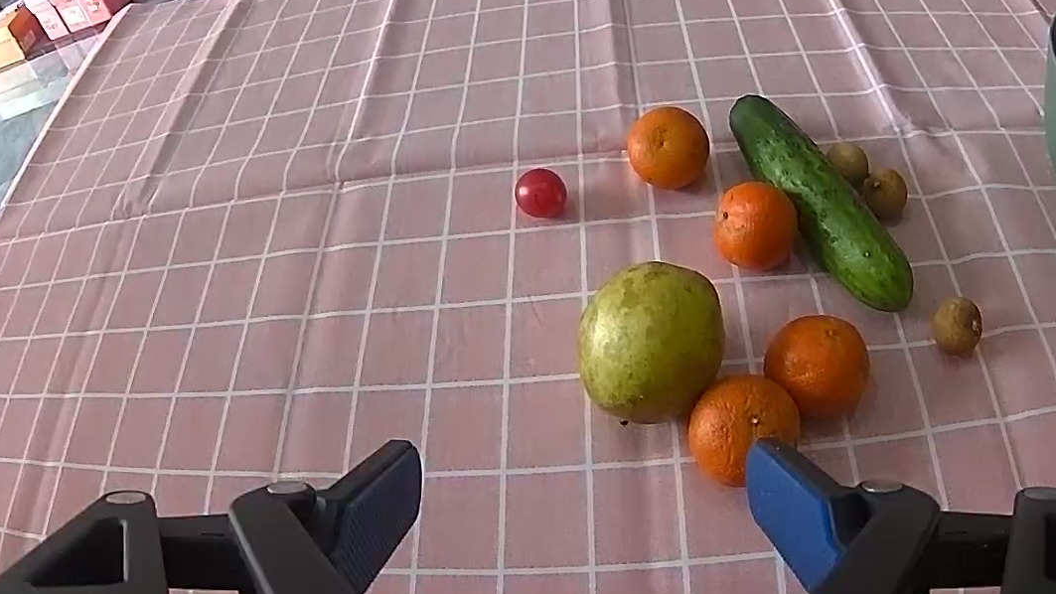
Up or down: where is the large green pear-like fruit at pixel (x=654, y=328) in the image relative to the cucumber? Format: JSON
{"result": "down"}

Toward the cucumber: must the small red tomato at pixel (x=542, y=194) shift left or right in the frame? Format: JSON
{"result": "right"}

To get to the cucumber, must the pink checked cloth at pixel (x=261, y=252) move right or left in the picture? Format: JSON
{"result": "right"}

Is the large green pear-like fruit at pixel (x=654, y=328) to the left or right of the pink checked cloth at pixel (x=261, y=252) in the image? Format: JSON
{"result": "right"}

With respect to the picture, does the large green pear-like fruit at pixel (x=654, y=328) head down or up to reach the small red tomato at pixel (x=542, y=194)? Format: JSON
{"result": "up"}

Can you tell me if the large green pear-like fruit at pixel (x=654, y=328) is narrow enough for a gripper that opens to 40 millimeters? Format: JSON
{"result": false}

